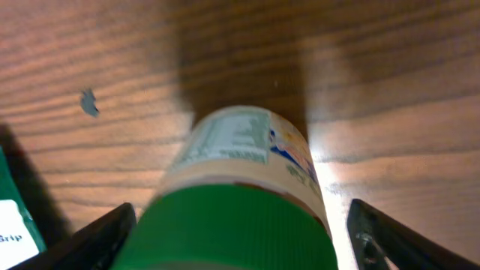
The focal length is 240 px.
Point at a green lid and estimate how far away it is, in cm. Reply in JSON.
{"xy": [226, 226], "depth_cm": 5.3}
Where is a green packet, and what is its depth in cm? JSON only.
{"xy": [22, 244], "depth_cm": 16.2}
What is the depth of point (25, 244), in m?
0.162
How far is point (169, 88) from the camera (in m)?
0.123
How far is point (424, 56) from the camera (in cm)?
10.1
